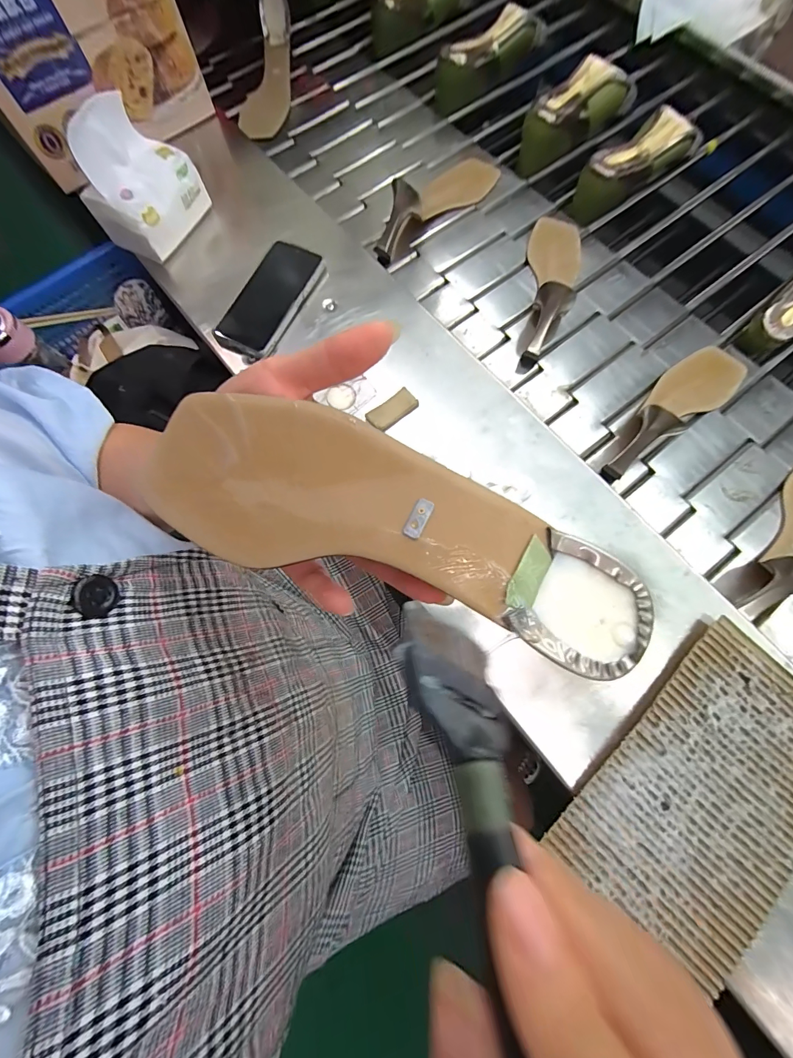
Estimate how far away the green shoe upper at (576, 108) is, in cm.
61.9
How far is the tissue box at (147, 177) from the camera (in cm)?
48.5
